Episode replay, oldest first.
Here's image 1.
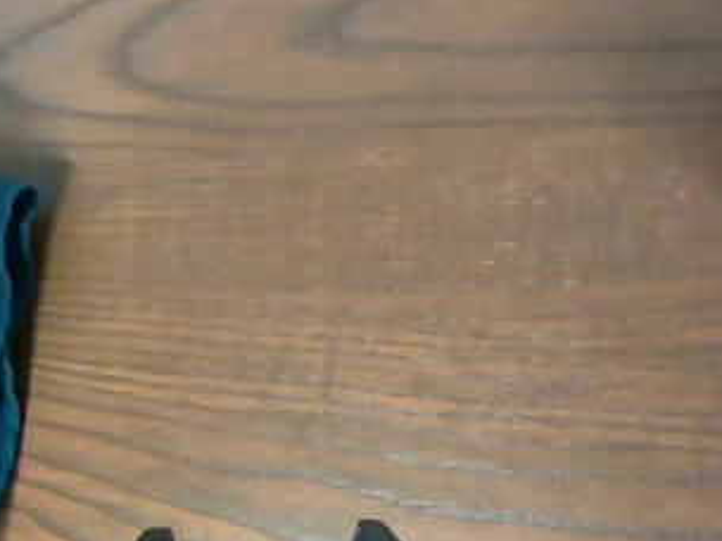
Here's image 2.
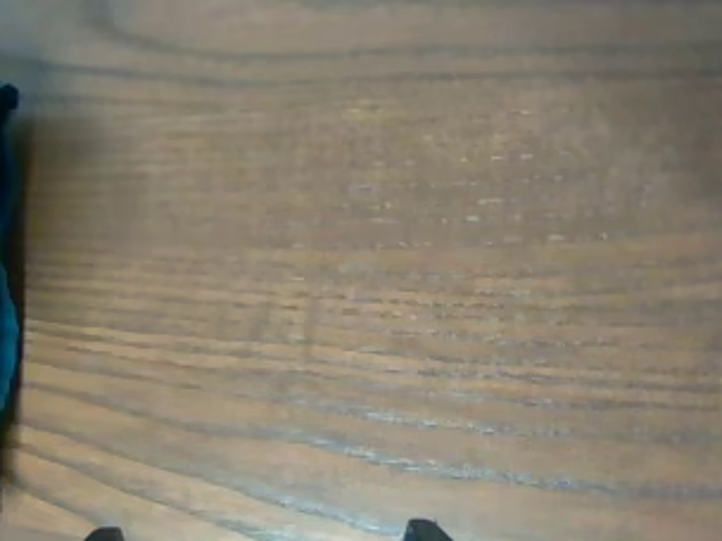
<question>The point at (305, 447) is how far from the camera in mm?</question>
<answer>295 mm.</answer>
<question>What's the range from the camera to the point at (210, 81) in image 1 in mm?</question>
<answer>357 mm.</answer>
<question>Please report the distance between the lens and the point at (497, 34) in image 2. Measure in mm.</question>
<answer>306 mm.</answer>
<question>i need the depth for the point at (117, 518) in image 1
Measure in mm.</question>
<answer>322 mm.</answer>
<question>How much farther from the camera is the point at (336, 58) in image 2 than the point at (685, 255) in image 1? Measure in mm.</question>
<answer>42 mm.</answer>
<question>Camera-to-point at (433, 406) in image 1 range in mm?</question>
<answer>293 mm.</answer>
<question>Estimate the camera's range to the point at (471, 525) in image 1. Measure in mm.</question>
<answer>280 mm.</answer>
